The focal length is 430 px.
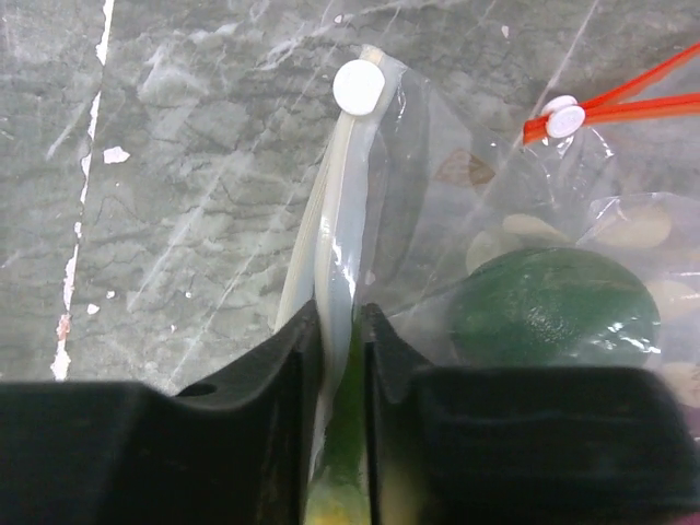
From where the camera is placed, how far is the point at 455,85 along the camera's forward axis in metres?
0.195

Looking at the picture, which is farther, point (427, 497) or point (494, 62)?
point (494, 62)

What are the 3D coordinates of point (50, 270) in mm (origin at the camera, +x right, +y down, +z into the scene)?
(-116, 4, 161)

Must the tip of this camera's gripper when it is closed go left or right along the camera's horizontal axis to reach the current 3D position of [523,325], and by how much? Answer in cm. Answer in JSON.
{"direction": "right", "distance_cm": 6.6}

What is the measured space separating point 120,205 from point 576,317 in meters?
0.180

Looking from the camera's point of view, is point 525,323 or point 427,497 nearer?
point 427,497

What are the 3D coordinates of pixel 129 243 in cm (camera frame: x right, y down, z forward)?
(-8.9, -0.6, 16.7)

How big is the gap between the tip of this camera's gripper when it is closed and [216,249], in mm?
64

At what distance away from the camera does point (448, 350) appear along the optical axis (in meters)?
0.179

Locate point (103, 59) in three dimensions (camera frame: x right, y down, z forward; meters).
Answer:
(-0.095, -0.074, 0.159)

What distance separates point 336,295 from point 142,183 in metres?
0.090

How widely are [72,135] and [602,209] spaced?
0.239 metres

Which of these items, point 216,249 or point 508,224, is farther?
point 508,224

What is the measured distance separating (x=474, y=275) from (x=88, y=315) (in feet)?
0.523

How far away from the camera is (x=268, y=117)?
0.176 meters

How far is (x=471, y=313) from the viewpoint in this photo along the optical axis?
175mm

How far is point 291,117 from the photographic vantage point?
0.178 metres

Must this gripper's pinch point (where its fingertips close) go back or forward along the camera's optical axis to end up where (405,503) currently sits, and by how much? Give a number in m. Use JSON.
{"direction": "back", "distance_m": 0.102}

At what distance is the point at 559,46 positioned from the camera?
20.6 centimetres

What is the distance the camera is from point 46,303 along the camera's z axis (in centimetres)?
16.2

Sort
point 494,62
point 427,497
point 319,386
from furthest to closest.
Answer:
point 494,62, point 319,386, point 427,497

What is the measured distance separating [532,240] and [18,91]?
0.718ft

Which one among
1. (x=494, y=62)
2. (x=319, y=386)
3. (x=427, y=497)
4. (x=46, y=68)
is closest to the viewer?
(x=427, y=497)

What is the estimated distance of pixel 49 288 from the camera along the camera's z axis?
16.2 centimetres

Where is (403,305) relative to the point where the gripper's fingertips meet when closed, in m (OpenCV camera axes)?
(0.023, 0.004, 0.046)

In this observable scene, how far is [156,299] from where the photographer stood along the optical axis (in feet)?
0.563

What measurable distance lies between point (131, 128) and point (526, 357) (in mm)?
173
